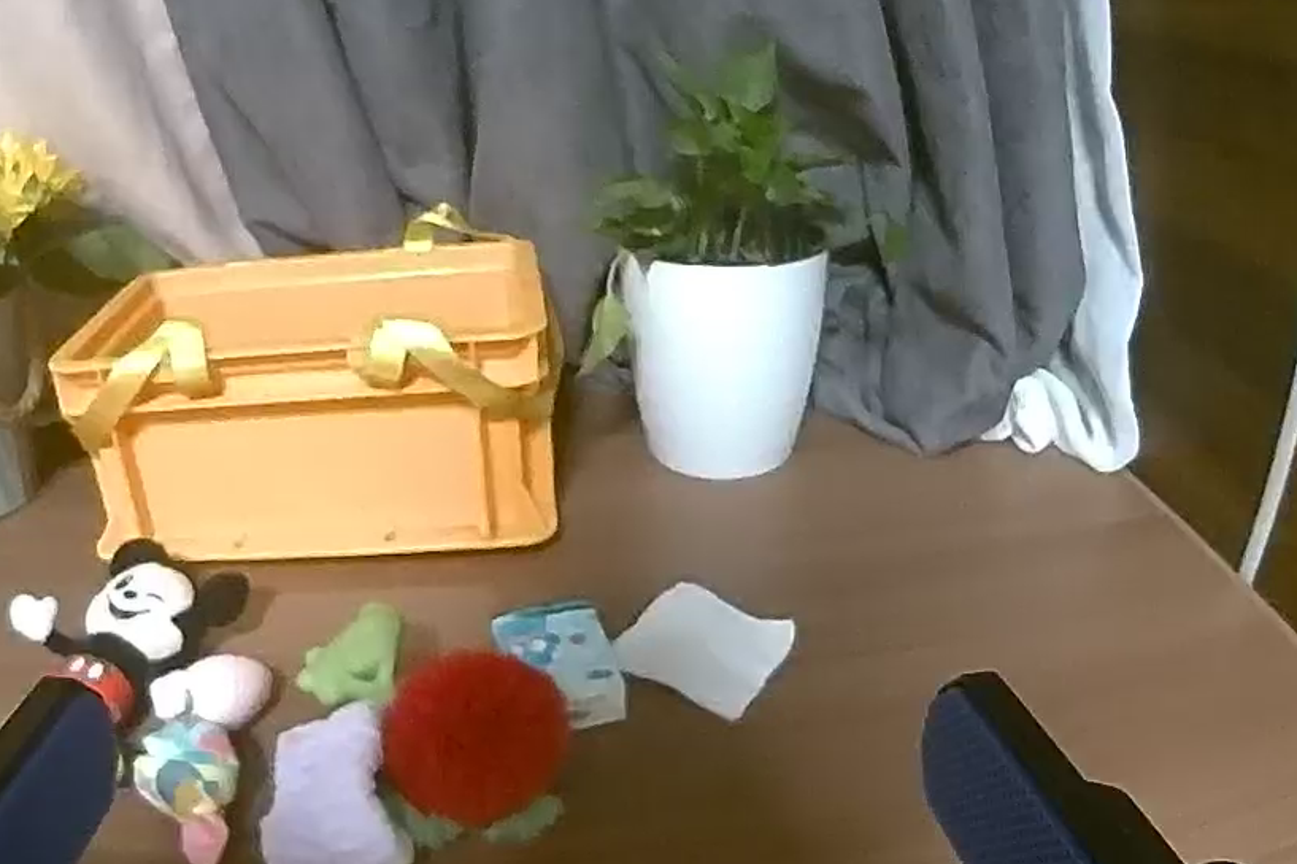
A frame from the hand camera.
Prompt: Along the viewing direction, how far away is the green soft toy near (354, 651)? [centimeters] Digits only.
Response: 43.4

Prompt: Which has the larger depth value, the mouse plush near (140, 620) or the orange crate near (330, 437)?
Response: orange crate

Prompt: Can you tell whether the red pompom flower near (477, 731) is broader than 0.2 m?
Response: No

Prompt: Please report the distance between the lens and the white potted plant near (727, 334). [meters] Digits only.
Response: 0.592

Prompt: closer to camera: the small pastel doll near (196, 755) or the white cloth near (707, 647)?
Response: small pastel doll

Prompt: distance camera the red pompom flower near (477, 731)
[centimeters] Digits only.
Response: 36.9

